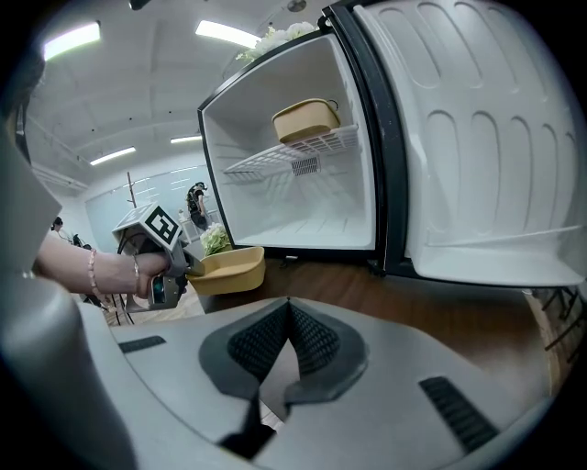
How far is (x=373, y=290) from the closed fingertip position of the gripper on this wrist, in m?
0.183

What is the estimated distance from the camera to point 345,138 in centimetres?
25.1

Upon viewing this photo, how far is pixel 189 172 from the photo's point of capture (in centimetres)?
358.9

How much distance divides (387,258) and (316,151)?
32.3 centimetres

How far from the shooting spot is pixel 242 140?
1.382 feet

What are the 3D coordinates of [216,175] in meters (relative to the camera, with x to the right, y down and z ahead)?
(-0.212, -0.155, 0.352)

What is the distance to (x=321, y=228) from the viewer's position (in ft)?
1.234

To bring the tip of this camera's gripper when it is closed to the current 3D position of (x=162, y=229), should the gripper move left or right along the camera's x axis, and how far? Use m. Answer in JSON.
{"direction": "left", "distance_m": 0.188}

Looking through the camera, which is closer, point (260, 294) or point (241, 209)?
point (260, 294)

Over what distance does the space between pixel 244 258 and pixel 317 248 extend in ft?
0.612

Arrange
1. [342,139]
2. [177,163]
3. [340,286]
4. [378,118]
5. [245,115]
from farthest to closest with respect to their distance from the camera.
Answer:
[177,163]
[245,115]
[342,139]
[340,286]
[378,118]

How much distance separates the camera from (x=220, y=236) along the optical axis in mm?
534

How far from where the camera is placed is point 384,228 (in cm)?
17.8

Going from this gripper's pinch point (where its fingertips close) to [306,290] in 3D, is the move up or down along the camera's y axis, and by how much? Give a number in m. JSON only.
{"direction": "down", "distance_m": 0.059}

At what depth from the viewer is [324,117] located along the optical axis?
194 millimetres

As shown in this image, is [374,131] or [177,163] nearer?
[374,131]

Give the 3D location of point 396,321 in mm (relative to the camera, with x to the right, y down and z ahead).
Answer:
(143, 124, 141)

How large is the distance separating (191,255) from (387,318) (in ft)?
1.136

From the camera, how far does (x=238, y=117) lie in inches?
13.99

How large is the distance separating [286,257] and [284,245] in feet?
0.101

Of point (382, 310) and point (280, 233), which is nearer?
point (382, 310)

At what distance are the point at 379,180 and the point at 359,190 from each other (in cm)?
25.2

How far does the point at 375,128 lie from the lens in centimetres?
13.5

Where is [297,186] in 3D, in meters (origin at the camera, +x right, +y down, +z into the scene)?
(0.022, -0.156, 0.480)

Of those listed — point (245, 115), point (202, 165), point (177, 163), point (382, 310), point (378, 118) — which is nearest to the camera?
point (378, 118)

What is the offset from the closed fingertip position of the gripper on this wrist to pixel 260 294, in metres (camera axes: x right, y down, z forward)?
(-0.055, 0.074, 0.151)

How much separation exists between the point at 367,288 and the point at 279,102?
1.741ft
